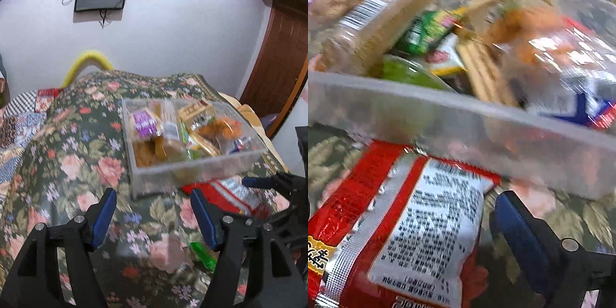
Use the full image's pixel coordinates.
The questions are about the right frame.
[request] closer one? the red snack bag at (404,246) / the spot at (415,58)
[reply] the red snack bag at (404,246)
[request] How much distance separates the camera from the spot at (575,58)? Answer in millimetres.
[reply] 107mm
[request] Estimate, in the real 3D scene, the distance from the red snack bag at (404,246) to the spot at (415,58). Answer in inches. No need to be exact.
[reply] 5in
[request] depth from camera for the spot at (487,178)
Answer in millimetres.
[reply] 157mm
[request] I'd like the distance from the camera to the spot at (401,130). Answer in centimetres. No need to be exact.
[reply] 14cm
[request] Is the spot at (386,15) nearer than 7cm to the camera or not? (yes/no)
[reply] no
